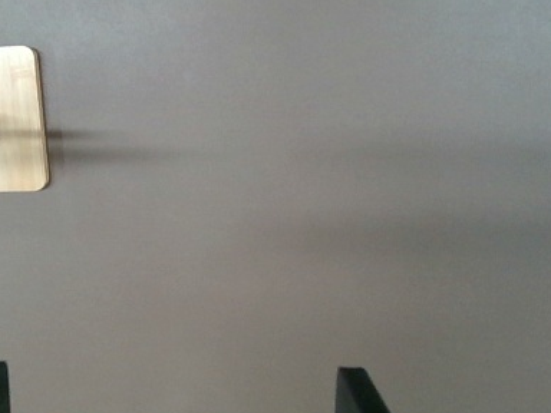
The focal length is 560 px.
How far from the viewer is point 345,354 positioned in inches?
26.80

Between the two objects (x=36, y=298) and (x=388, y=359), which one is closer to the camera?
(x=36, y=298)

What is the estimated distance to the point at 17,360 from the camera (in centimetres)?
65.5

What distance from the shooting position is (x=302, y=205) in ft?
2.084

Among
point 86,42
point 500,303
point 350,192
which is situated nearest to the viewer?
point 86,42

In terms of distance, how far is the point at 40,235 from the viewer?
2.039 feet

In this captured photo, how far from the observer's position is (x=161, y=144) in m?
0.607

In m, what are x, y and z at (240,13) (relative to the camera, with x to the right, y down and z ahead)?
(-0.038, -0.205, 0.582)

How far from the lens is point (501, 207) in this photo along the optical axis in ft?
2.139

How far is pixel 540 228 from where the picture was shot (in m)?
0.661

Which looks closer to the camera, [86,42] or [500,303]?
[86,42]

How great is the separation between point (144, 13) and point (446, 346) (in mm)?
514

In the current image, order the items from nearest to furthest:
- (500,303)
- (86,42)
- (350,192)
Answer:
(86,42) → (350,192) → (500,303)

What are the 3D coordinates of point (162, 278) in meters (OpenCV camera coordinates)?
(-0.133, 0.085, 0.644)

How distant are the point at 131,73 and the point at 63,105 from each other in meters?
0.084

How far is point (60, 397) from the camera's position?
0.671 meters

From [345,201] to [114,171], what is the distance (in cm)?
26.2

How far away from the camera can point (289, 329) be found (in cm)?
66.9

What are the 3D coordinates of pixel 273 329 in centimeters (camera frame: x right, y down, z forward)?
(-0.4, 14.5, 66.7)

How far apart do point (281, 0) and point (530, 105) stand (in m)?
0.290

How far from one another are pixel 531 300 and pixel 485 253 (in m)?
0.081

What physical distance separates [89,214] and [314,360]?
318 mm

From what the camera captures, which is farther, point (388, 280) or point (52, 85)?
point (388, 280)
